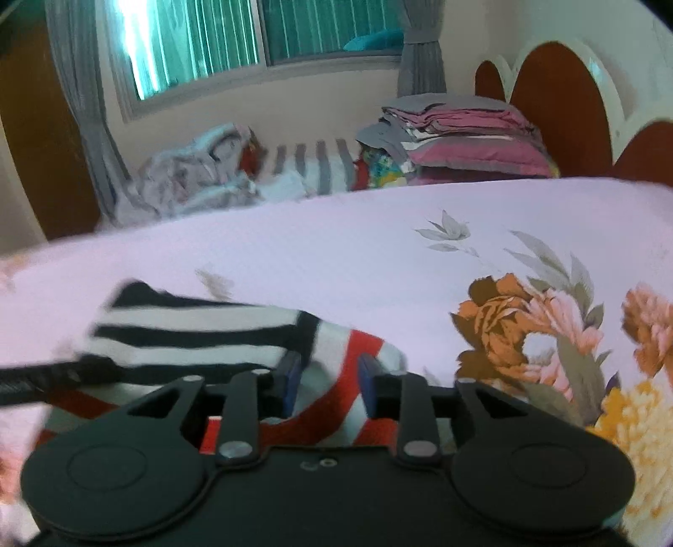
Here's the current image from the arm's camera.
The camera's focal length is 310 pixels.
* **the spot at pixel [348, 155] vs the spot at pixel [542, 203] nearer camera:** the spot at pixel [542, 203]
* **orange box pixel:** not in this picture
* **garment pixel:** [202, 332]
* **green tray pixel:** can't see any green tray
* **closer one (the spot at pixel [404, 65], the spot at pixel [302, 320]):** the spot at pixel [302, 320]
